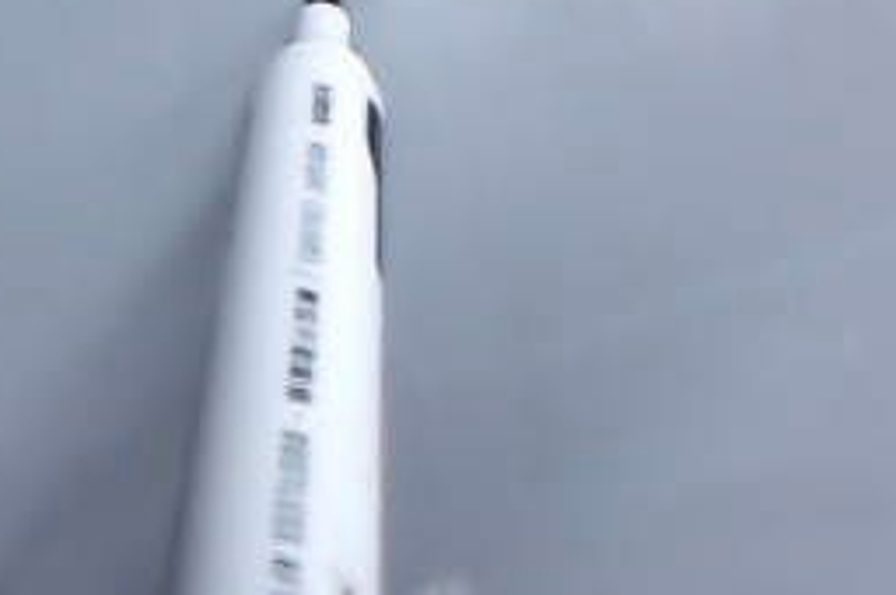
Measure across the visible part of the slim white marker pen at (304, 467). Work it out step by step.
Actual size ≈ 1.3 cm
Edges: (192, 452), (379, 478)
Size in pixels = √((379 - 192)² + (478 - 452)²) = 189 px
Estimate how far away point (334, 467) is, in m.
0.106
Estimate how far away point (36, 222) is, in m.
0.202
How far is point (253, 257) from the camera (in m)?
0.126
